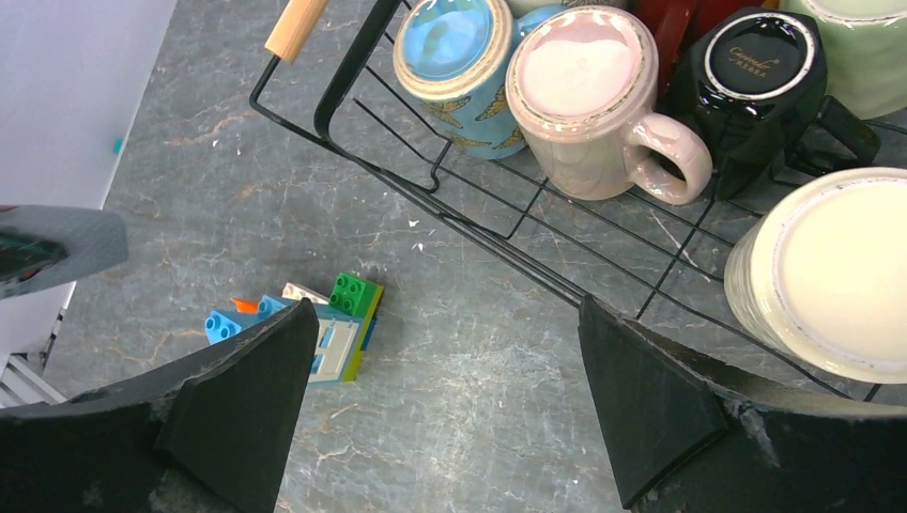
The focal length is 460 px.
**Question:** Is the gripper's horizontal pixel coordinate smaller or larger than the black mug at column 748, row 96's, when x is measured from the left edge of the camera image?
**Answer:** Smaller

**Question:** If a loop walks image rows from top to bottom, which of the cream mug at column 817, row 262 or the black mug at column 748, row 96 does it hit first?
**Answer:** The black mug

